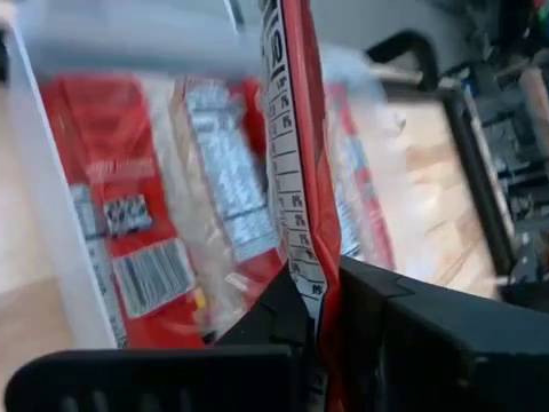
- So how much further back is the surface at (86, 220) than the red popcorn bag seen at (295, 160), then?
- Estimated 76 millimeters.
- Compared to the surface at (219, 222), how much farther from the lens is the surface at (215, 41)?
- Depth difference is 45 millimeters.
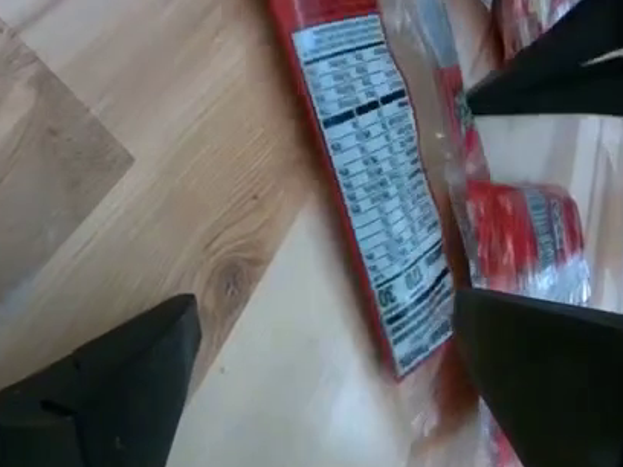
- So how much further back is the narrow bag seen at (370, 177) than the surface at (245, 252), then?
- Estimated 24 millimeters.
- Compared to the surface at (119, 255), how much farther from the lens is the surface at (394, 338)?
- Depth difference is 51 millimeters.
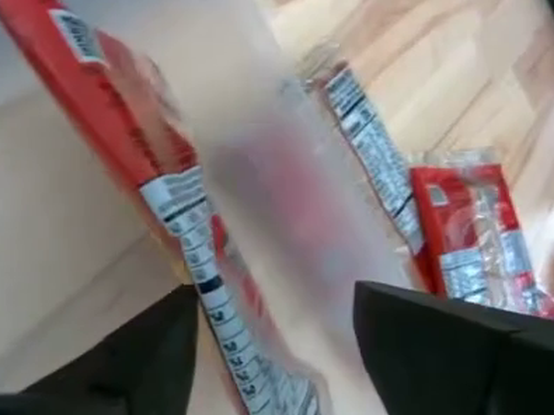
- So how much further back is the surface at (473, 188) than the surface at (424, 407), then?
- Estimated 222 millimeters.
